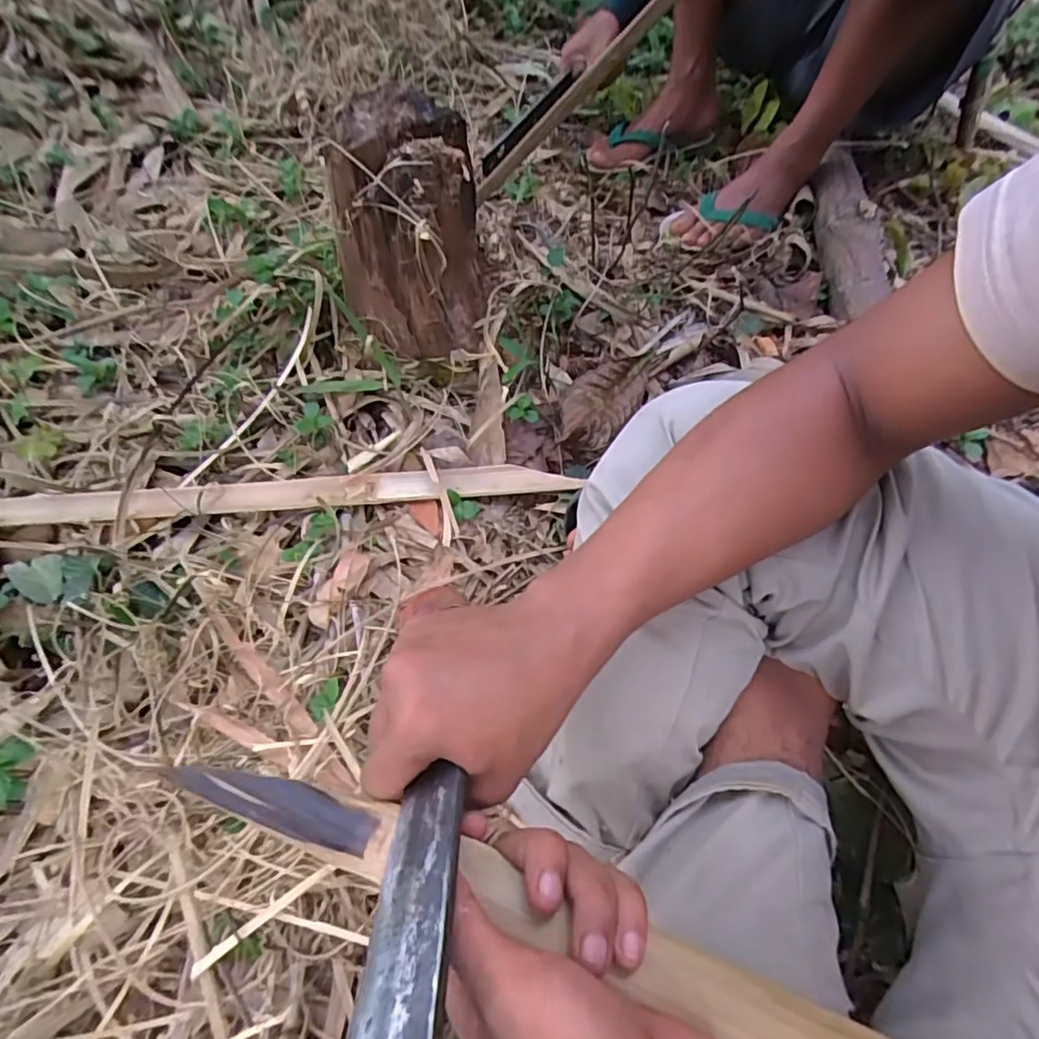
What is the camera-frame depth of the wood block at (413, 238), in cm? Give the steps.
Edge pixels: (388, 83), (429, 359)
Actual size parallel to the image plane ≈ 28.1 cm
Size in pixels = √((429 - 388)² + (359 - 83)²) = 279 px
Focal length ≈ 580 px
Distance = focal length · actual size / size in pixels = 580 · 28.1 / 279 = 58.4 cm
